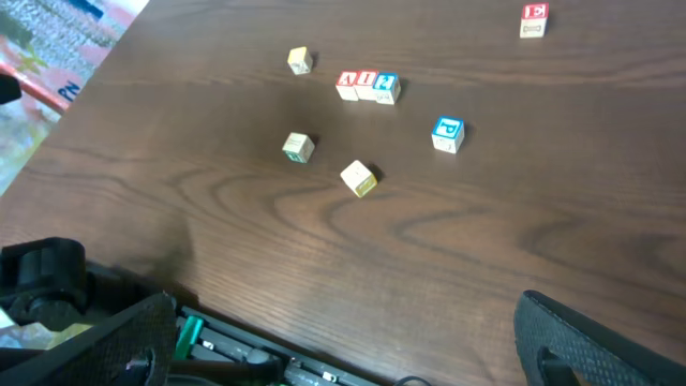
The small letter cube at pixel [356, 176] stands 3 centimetres high.
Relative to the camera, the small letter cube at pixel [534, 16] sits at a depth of 45 centimetres.
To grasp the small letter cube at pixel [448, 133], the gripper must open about 3 centimetres.
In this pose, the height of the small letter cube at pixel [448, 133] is 3 centimetres.
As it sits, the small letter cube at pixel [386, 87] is 3 centimetres tall.
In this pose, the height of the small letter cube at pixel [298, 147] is 3 centimetres.
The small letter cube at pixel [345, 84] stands 3 centimetres high.
